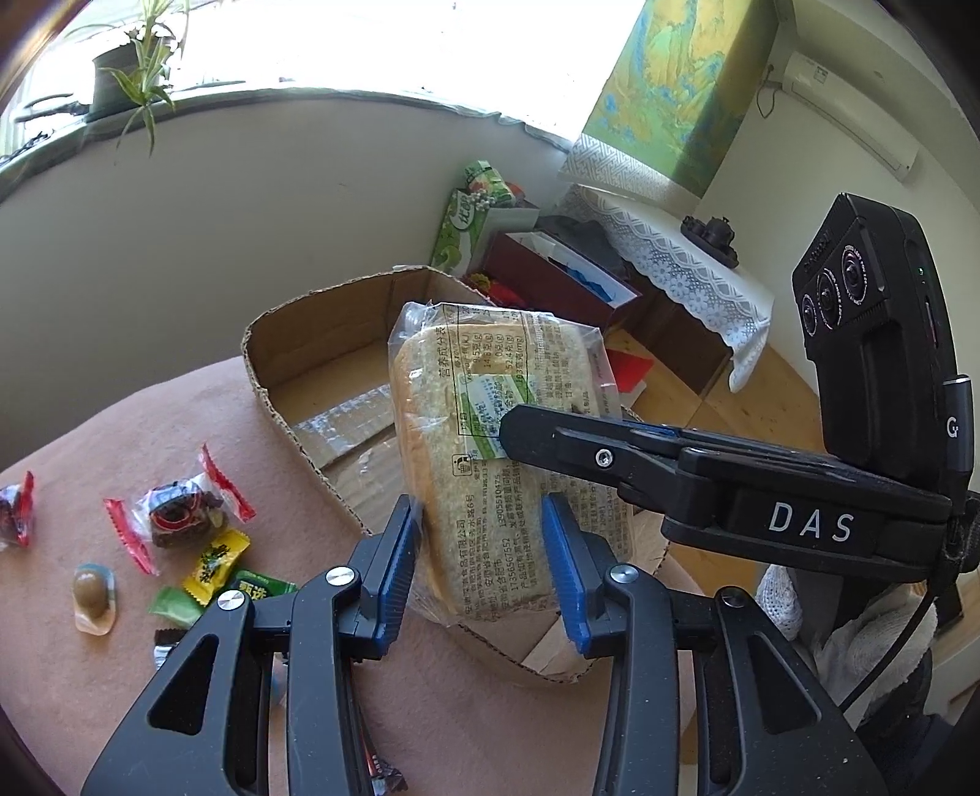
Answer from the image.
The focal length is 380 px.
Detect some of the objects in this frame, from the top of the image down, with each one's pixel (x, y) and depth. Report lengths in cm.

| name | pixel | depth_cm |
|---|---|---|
| green candy packet | [479, 175] | 69.3 |
| cardboard box | [467, 229] | 75.5 |
| cardboard box | [528, 263] | 73.9 |
| white lace tablecloth | [732, 305] | 78.6 |
| cardboard box | [316, 362] | 26.3 |
| yellow candy packet | [214, 566] | 14.4 |
| green candy packet | [257, 586] | 15.3 |

